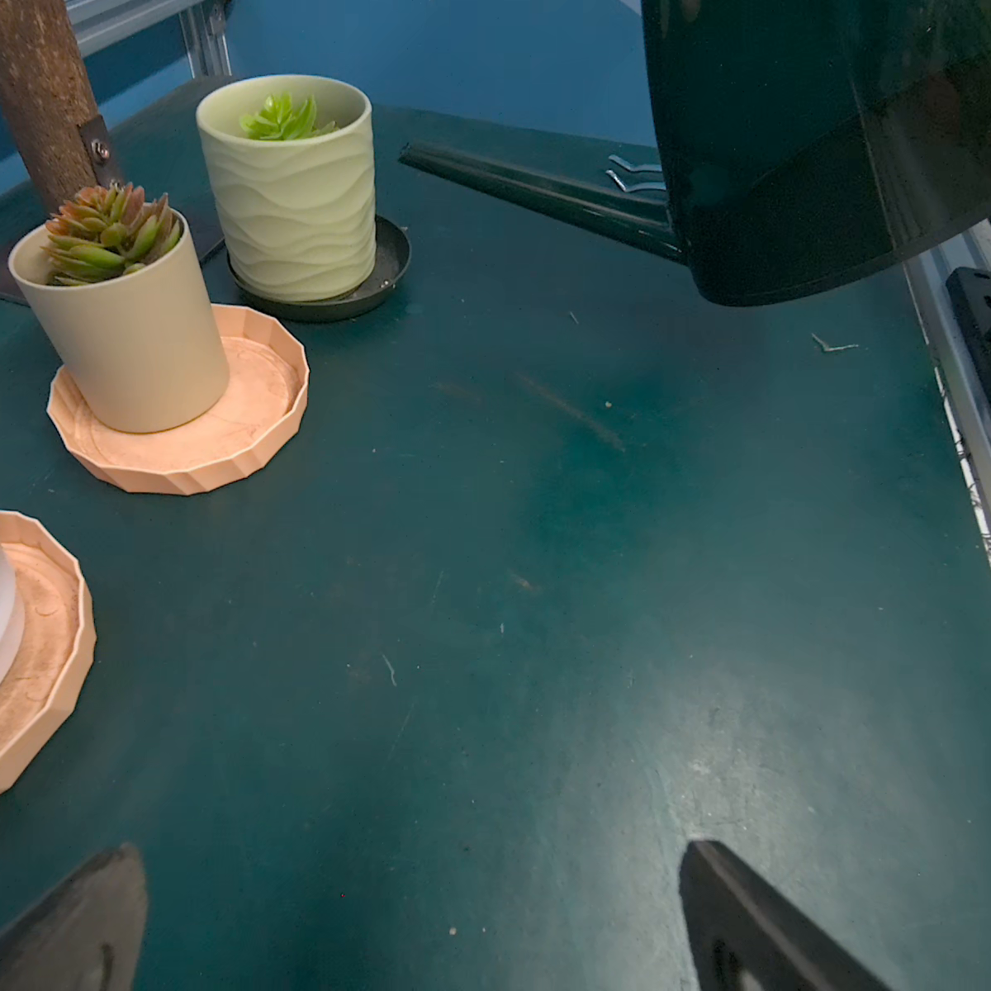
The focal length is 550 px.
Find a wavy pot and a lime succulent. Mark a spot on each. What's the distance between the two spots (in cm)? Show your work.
Wavy pot: pixel (296, 214), depth ≈ 33.3 cm
Lime succulent: pixel (283, 120), depth ≈ 35.2 cm
Offset in the image plane ≈ 6.7 cm
Depth offset = 35.2 - 33.3 = 1.9 cm
Total distance = √(offset in the image plane² + depth offset²) = √(6.7² + 1.9²) = 7.0 cm
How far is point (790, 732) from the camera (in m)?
0.226
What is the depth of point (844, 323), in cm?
38.4
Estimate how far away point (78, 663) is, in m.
0.217
